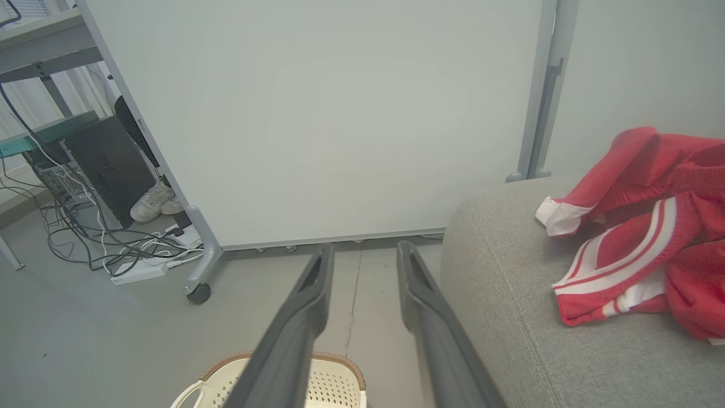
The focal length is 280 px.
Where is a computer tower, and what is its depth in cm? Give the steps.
Pixel: (99, 152)
Edge pixels: (69, 134), (130, 225)
Size in pixels = √((130 − 69)² + (225 − 134)²) = 110 px
True size ≈ 46.7 cm
Distance = focal length × true size / size in pixels = 280 × 46.7 / 110 = 118.9 cm
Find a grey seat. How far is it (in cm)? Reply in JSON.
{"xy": [627, 360], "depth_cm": 21.1}
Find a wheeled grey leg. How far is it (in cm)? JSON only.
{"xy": [197, 292], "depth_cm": 82.8}
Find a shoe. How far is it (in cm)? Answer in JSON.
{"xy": [147, 207], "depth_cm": 134.4}
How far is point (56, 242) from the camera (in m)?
1.322
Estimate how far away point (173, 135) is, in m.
0.724
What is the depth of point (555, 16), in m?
0.549
